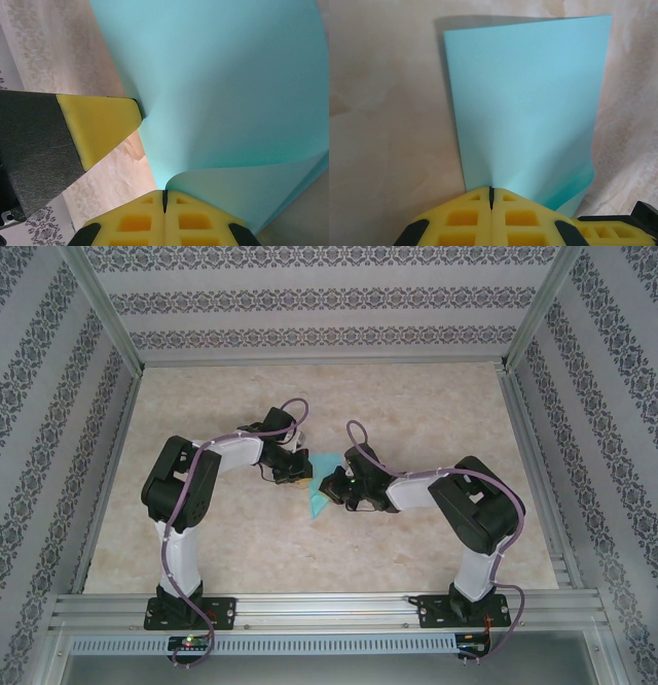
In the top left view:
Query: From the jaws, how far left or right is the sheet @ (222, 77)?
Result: 1.9 cm right or so.
